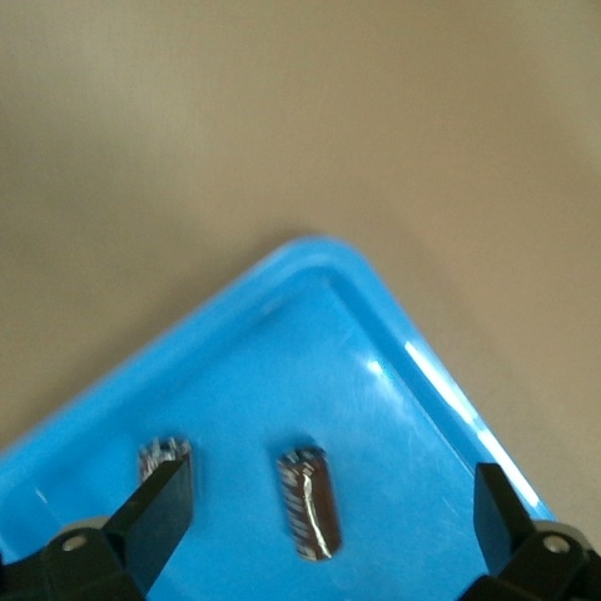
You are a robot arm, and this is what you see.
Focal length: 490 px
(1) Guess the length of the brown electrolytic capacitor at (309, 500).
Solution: ~7.0 cm
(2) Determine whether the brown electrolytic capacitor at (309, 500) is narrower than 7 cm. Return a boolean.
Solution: true
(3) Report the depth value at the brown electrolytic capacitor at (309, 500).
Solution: ~29.1 cm
